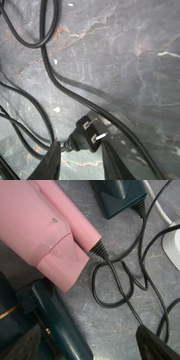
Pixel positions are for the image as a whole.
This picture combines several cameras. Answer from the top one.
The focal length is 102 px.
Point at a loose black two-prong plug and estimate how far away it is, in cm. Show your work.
Pixel: (85, 134)
Edges: (73, 131), (97, 149)
Span in the image = √((97 - 73)² + (149 - 131)²) = 30 px
Physical span ≈ 2.7 cm
Distance = focal length × physical span / span in the image = 102 × 2.7 / 30 = 9.2 cm
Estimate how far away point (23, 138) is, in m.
0.187
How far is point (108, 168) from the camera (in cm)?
7.9
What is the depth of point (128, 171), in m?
0.060
